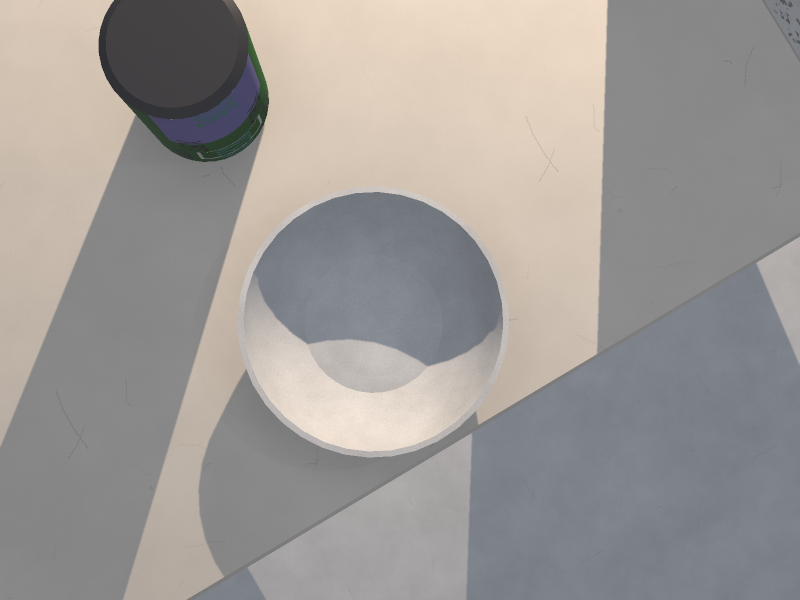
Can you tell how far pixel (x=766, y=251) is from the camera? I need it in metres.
0.681
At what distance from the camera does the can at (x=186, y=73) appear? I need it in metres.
0.556
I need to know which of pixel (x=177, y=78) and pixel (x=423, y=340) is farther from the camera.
pixel (x=423, y=340)
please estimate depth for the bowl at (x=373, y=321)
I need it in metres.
0.670
